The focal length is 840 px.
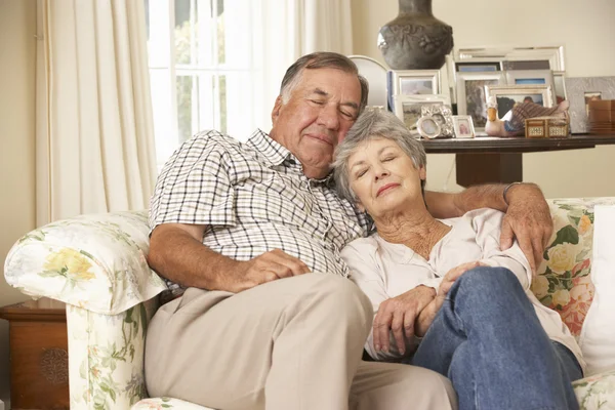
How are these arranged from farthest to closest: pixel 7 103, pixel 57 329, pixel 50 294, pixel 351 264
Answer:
pixel 7 103
pixel 57 329
pixel 351 264
pixel 50 294

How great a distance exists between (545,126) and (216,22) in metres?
1.94

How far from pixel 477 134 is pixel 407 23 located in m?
0.52

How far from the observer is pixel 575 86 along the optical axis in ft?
10.2

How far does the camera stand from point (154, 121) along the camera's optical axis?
385cm

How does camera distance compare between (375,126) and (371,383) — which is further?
(375,126)

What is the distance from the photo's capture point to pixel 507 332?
4.53 feet

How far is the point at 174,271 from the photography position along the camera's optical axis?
1.70 metres

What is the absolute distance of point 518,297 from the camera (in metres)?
1.46

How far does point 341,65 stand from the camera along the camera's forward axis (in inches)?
87.4

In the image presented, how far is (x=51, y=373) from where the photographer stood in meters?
2.39

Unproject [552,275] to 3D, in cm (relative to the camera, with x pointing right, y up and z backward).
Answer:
(60, -17, -205)

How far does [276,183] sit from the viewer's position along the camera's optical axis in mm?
2002

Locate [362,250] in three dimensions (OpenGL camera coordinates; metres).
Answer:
(0.13, -0.11, -1.95)

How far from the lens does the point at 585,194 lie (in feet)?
15.5

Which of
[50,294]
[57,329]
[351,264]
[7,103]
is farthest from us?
[7,103]

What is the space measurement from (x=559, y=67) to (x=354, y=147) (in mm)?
3043

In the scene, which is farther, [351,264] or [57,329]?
[57,329]

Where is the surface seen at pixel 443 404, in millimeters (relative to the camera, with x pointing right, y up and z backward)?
(241, -353, -1480)

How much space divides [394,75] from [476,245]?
1.25 m

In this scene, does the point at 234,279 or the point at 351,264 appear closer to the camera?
the point at 234,279

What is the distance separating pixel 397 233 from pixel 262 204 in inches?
13.1

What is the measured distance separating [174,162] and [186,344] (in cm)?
52
